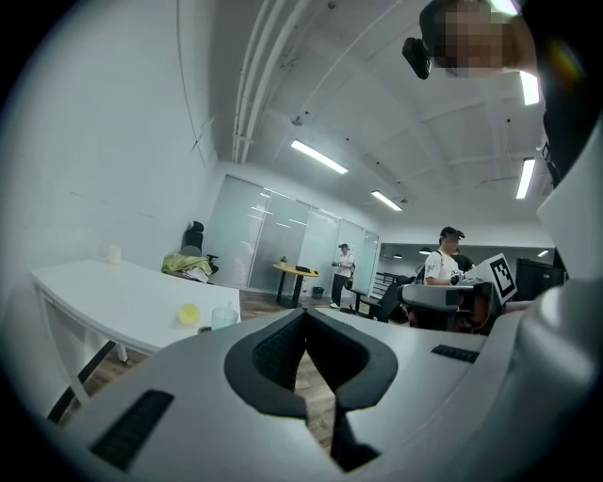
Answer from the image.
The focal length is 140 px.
**Question:** Measure the straight-line distance from the cup at (224, 317) to the point at (313, 225). I need it in meters.
**Answer:** 3.19

**Question:** does the cup at (224, 317) exceed 0.2 meters in distance from the camera
**Answer:** yes

**Question:** closer to camera: the point at (375, 232) or the point at (254, 293)?
**Answer:** point at (254, 293)

**Question:** Camera distance of the point at (228, 121), in meters?
**Answer:** 1.92

**Question:** camera to the point at (302, 128) distance pls
I need it in meters.
**Answer:** 2.29

**Question:** Verify: the point at (313, 225) has smaller depth from the camera than the point at (242, 203).
**Answer:** no

**Question:** Give me the range from the camera to the point at (384, 146). I need it in meters.
**Answer:** 2.40

